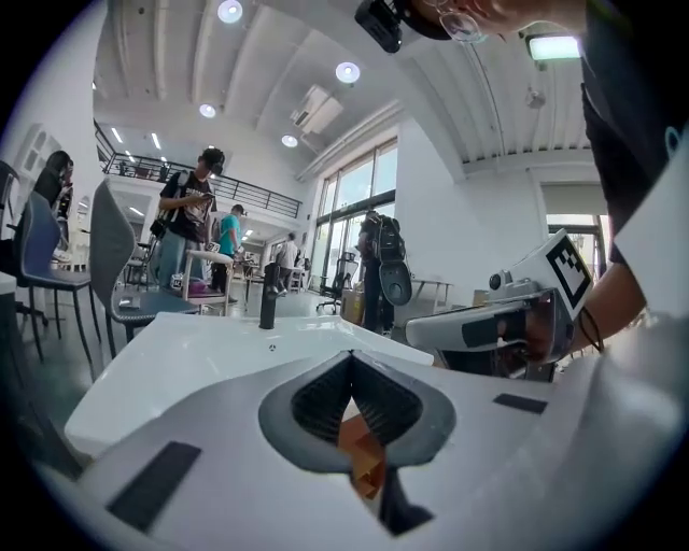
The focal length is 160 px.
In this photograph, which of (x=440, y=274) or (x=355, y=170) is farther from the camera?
(x=355, y=170)

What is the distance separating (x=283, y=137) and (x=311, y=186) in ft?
6.740

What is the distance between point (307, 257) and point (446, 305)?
14.600ft

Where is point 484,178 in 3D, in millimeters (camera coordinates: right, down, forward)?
(1989, -1352, 1726)

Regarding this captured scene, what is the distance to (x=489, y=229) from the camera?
1714 millimetres

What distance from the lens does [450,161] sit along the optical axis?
66.63 inches

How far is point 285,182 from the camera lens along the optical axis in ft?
18.621

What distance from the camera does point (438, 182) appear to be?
7.502 ft

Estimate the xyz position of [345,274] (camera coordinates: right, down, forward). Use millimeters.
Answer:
(-36, 62, 3015)

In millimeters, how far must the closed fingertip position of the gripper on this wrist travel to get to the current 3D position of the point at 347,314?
2496

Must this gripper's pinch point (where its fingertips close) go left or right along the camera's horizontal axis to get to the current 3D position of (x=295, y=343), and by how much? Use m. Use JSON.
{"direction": "left", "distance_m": 0.140}

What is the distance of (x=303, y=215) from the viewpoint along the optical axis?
19.244ft

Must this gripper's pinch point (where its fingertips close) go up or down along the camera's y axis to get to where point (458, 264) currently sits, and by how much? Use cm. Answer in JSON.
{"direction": "up", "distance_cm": 15.7}

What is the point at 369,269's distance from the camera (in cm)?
170.5

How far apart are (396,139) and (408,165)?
1564 mm

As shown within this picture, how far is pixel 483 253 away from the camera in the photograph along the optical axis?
1.758 metres

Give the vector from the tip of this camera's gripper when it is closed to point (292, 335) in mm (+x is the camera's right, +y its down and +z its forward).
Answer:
(-159, 123, 311)

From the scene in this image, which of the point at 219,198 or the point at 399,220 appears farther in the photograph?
the point at 219,198

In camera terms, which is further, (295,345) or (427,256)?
(427,256)

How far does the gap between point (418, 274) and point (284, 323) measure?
2.363 m

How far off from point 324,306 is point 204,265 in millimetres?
2524

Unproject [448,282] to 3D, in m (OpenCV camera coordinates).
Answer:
(1.437, 0.155, 2.086)

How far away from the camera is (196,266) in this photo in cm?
99.4

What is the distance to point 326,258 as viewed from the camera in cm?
491.4

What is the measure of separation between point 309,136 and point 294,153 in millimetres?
1477

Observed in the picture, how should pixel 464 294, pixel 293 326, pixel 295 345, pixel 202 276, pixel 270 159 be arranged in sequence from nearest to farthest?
1. pixel 295 345
2. pixel 293 326
3. pixel 202 276
4. pixel 464 294
5. pixel 270 159

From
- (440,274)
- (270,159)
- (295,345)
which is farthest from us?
(270,159)
